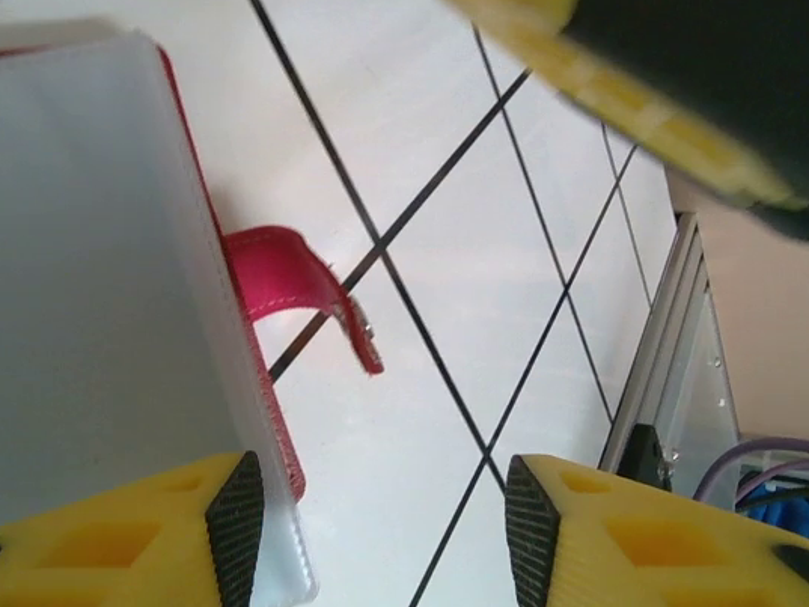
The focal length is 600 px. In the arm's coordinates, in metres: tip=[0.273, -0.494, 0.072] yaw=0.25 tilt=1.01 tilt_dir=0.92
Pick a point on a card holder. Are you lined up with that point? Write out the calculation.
Card holder: pixel (47, 277)
Where the gripper would land if it went straight down: (175, 435)
Offset right in the picture ≈ -0.032 m
Offset up in the picture ≈ 0.032 m
Picture right, in the arm's axes = (cos(yaw), sin(yaw)) = (cos(0.25), sin(0.25)) = (0.969, 0.247)
Picture up, in the arm's axes = (-sin(yaw), cos(yaw)) = (-0.247, 0.969)
Move = offset right × picture right + offset up × picture up = -0.032 × (0.969, 0.247) + 0.032 × (-0.247, 0.969) = (-0.039, 0.023) m
Target = tip + move = (0.273, -0.494) + (-0.039, 0.023) = (0.234, -0.471) m
Length of the move = √((-0.039)² + 0.023²) = 0.045 m
Lined up (within 0.02 m)? 0.045 ≥ 0.02, so no
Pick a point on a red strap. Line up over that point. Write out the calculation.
Red strap: pixel (300, 288)
Where the gripper would land if it went straight down: (175, 435)
Offset right in the picture ≈ 0.020 m
Offset up in the picture ≈ 0.032 m
Picture right, in the arm's axes = (cos(yaw), sin(yaw)) = (cos(0.25), sin(0.25)) = (0.969, 0.247)
Picture up, in the arm's axes = (-sin(yaw), cos(yaw)) = (-0.247, 0.969)
Move = offset right × picture right + offset up × picture up = 0.020 × (0.969, 0.247) + 0.032 × (-0.247, 0.969) = (0.011, 0.036) m
Target = tip + move = (0.273, -0.494) + (0.011, 0.036) = (0.284, -0.458) m
Length of the move = √(0.011² + 0.036²) = 0.038 m
Lined up before moving (within 0.02 m)? 0.038 ≥ 0.02, so no
